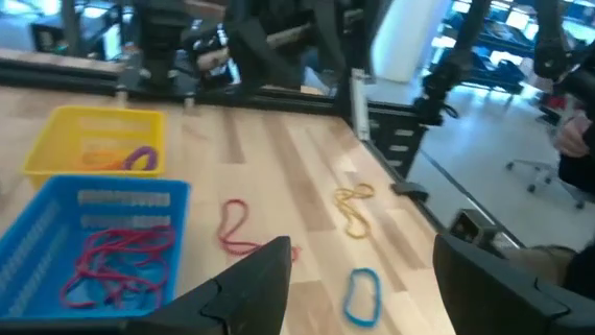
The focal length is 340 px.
[request] Without moving the gripper, would the blue basket at pixel (81, 205) need to be moved left to get in line with it?
a) Yes b) No
[reply] b)
[request] Relative to the gripper, is the yellow basket at pixel (85, 130) positioned on the left or the right in this image?
a) right b) left
[reply] b)
